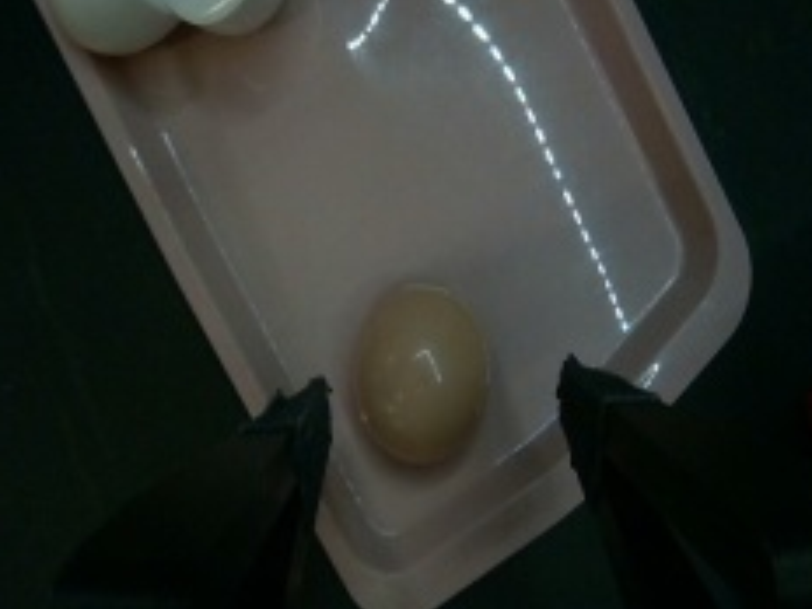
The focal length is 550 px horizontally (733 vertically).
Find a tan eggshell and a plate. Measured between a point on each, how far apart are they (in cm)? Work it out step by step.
Tan eggshell: pixel (418, 369), depth ≈ 16.1 cm
Plate: pixel (390, 131), depth ≈ 18.3 cm
Offset across the image ≈ 5.9 cm
Depth offset = 18.3 − 16.1 = 2.2 cm
Total distance = √(offset across the image² + depth offset²) = √(5.9² + 2.2²) = 6.3 cm
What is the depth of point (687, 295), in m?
0.18
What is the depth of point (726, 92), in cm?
18.4
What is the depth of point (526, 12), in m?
0.18
